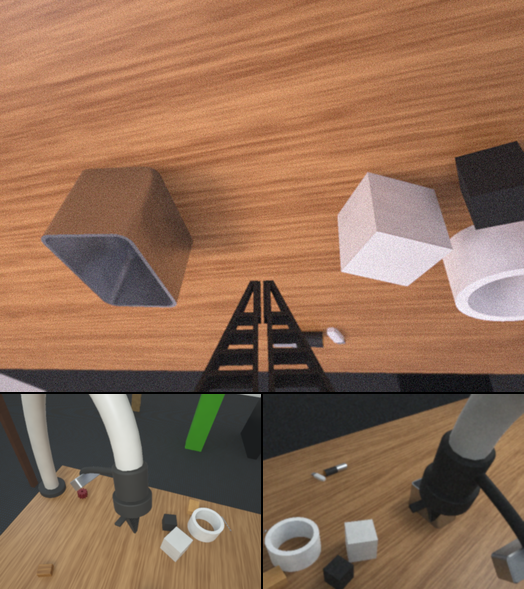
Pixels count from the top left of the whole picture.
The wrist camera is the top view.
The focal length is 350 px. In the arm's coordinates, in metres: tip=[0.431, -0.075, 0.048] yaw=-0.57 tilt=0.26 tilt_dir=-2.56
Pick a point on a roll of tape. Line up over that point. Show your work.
Roll of tape: pixel (485, 265)
Where the gripper would land: (280, 103)
Gap right in the picture ~ 0.166 m
Gap up in the picture ~ -0.112 m
Picture right, in the arm's axes = (cos(yaw), sin(yaw)) = (cos(-0.57), sin(-0.57)) = (0.842, -0.540)
Picture up, in the arm's axes = (-sin(yaw), cos(yaw)) = (0.540, 0.842)
Move = gap right * picture right + gap up * picture up = 0.166 * (0.842, -0.540) + (-0.112) * (0.540, 0.842) = (0.079, -0.184) m
Target = tip + move = (0.431, -0.075) + (0.079, -0.184) = (0.510, -0.259) m
Distance to move = sqrt(0.079**2 + (-0.184)**2) = 0.200 m
Lined up before the move (within 0.02 m)? 0.200 >= 0.02, so no
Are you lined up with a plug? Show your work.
Plug: pixel (335, 336)
Where the gripper would land: (280, 103)
Gap right in the picture ~ 0.087 m
Gap up in the picture ~ -0.358 m
Picture right, in the arm's axes = (cos(yaw), sin(yaw)) = (cos(-0.57), sin(-0.57)) = (0.842, -0.540)
Picture up, in the arm's axes = (-sin(yaw), cos(yaw)) = (0.540, 0.842)
Move = gap right * picture right + gap up * picture up = 0.087 * (0.842, -0.540) + (-0.358) * (0.540, 0.842) = (-0.120, -0.348) m
Target = tip + move = (0.431, -0.075) + (-0.120, -0.348) = (0.311, -0.423) m
Distance to move = sqrt((-0.120)**2 + (-0.348)**2) = 0.368 m
Lined up (within 0.02 m)? 0.368 >= 0.02, so no
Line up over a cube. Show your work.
Cube: pixel (392, 231)
Where the gripper would land: (280, 103)
Gap right in the picture ~ 0.078 m
Gap up in the picture ~ -0.059 m
Picture right, in the arm's axes = (cos(yaw), sin(yaw)) = (cos(-0.57), sin(-0.57)) = (0.842, -0.540)
Picture up, in the arm's axes = (-sin(yaw), cos(yaw)) = (0.540, 0.842)
Move = gap right * picture right + gap up * picture up = 0.078 * (0.842, -0.540) + (-0.059) * (0.540, 0.842) = (0.034, -0.092) m
Target = tip + move = (0.431, -0.075) + (0.034, -0.092) = (0.465, -0.167) m
Distance to move = sqrt(0.034**2 + (-0.092)**2) = 0.098 m
Lined up before the move (within 0.02 m)? 0.098 >= 0.02, so no
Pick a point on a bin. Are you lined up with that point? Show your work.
Bin: pixel (129, 217)
Where the gripper would land: (280, 103)
Gap right in the picture ~ -0.103 m
Gap up in the picture ~ -0.065 m
Picture right, in the arm's axes = (cos(yaw), sin(yaw)) = (cos(-0.57), sin(-0.57)) = (0.842, -0.540)
Picture up, in the arm's axes = (-sin(yaw), cos(yaw)) = (0.540, 0.842)
Move = gap right * picture right + gap up * picture up = -0.103 * (0.842, -0.540) + (-0.065) * (0.540, 0.842) = (-0.122, 0.001) m
Target = tip + move = (0.431, -0.075) + (-0.122, 0.001) = (0.309, -0.074) m
Distance to move = sqrt((-0.122)**2 + 0.001**2) = 0.122 m
Lined up (within 0.02 m)? 0.122 >= 0.02, so no
